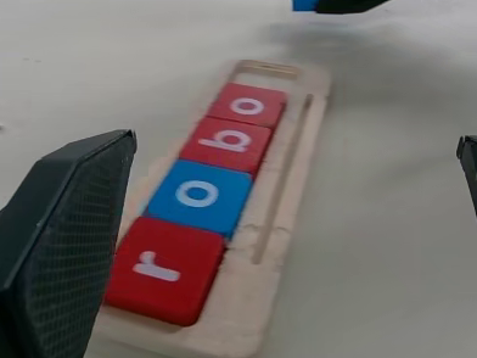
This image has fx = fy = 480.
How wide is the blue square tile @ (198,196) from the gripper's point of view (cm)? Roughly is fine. 3 centimeters
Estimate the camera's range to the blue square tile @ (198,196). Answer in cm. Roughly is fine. 18 centimeters
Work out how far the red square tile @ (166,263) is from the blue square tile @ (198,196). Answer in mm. 32 millimeters
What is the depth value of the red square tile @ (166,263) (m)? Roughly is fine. 0.15 meters
